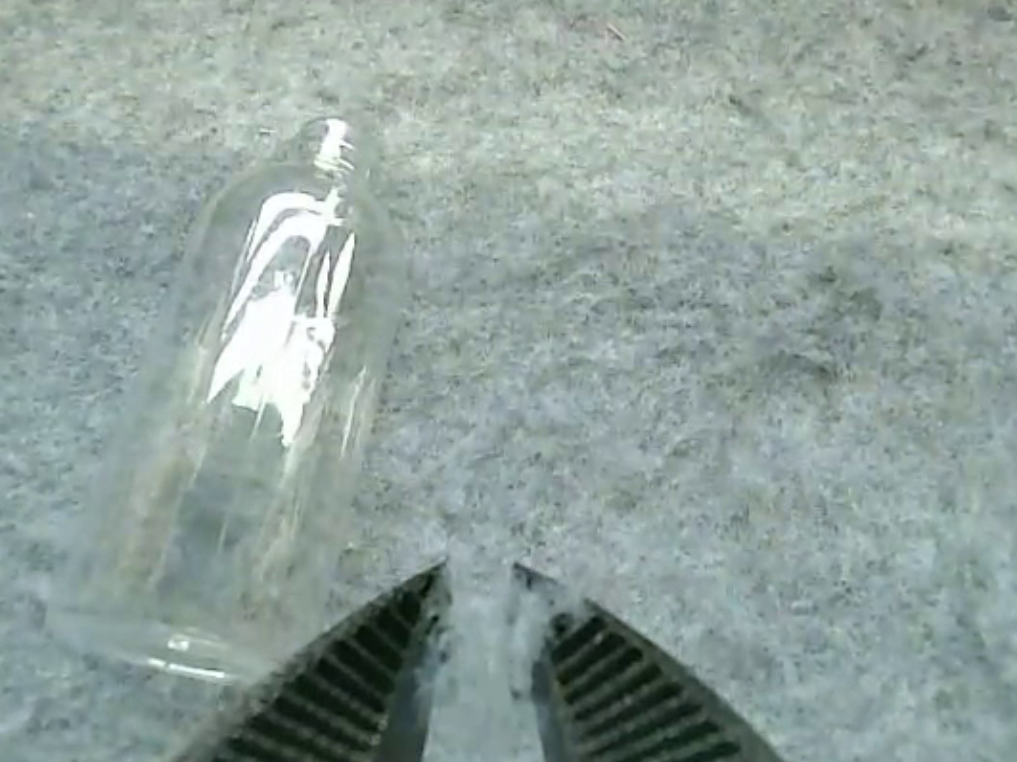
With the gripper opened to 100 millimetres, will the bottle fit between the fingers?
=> Yes.
